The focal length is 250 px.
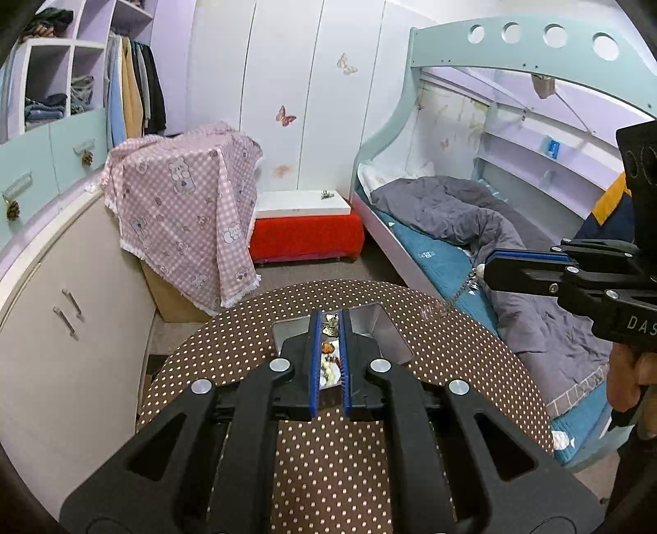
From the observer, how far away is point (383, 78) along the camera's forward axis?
4.364 ft

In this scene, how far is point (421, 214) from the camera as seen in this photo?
4.151ft

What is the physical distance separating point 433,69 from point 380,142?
69.3cm

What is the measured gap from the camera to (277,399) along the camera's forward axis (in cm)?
6.7

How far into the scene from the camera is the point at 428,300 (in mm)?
426

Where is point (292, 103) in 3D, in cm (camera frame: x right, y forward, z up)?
(-22.3, 131.3, 89.6)

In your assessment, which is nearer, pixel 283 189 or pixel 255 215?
pixel 255 215

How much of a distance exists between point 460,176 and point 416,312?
191.8 cm

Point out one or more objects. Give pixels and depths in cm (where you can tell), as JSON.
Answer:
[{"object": "thin chain", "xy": [460, 294]}, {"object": "round tabletop", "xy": [230, 349], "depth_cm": 30.3}, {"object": "small metal charm", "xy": [331, 322]}, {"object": "grey quilt", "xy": [472, 214], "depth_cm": 105.9}]

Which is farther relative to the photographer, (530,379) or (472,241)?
(472,241)

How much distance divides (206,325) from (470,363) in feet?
1.312

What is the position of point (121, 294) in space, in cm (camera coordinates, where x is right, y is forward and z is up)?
(-79.3, 71.1, -15.7)

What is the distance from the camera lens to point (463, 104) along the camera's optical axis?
59.66 inches

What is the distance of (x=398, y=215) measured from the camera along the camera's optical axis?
1.321m

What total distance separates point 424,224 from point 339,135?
0.788 meters

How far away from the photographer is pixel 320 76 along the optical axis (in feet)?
4.100

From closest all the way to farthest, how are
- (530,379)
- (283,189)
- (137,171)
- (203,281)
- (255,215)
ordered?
(530,379) < (137,171) < (203,281) < (255,215) < (283,189)

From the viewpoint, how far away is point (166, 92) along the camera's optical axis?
37.76 inches
